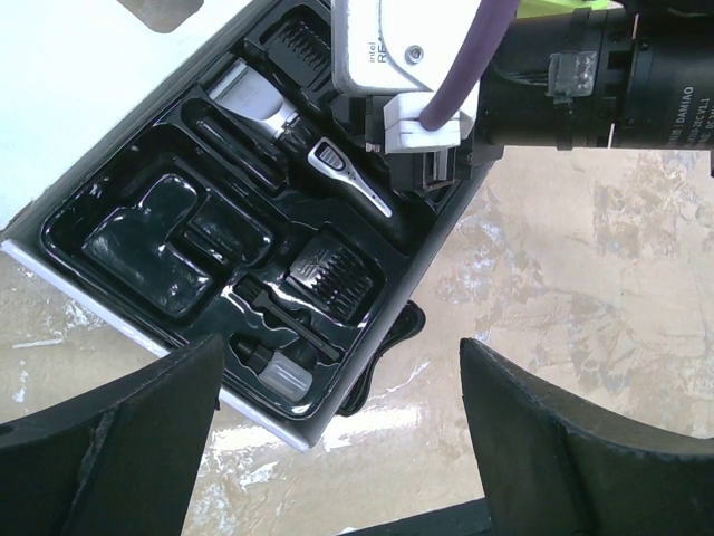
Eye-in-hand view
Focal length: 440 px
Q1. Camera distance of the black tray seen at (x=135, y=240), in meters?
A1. about 0.288 m

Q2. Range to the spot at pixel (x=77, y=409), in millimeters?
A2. about 84 mm

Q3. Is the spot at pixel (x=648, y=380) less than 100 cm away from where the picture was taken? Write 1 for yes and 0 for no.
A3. 1

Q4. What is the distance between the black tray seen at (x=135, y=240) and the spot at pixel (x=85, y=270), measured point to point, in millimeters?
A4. about 48 mm

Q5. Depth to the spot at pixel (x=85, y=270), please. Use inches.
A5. about 9.6 in

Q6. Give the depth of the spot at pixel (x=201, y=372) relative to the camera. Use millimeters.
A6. about 126 mm

